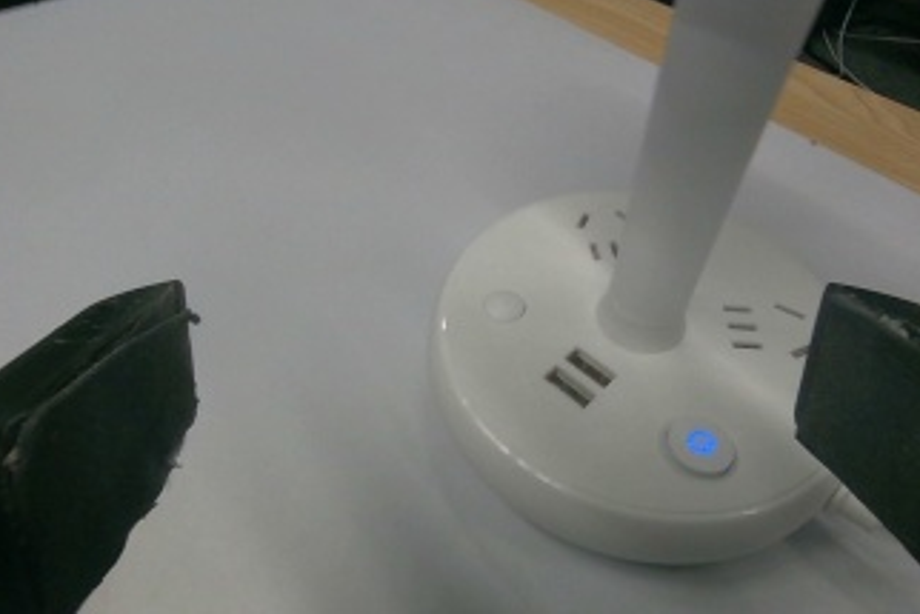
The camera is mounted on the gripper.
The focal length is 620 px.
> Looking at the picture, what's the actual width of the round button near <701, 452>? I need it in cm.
1.5
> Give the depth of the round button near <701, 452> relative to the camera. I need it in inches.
5.7
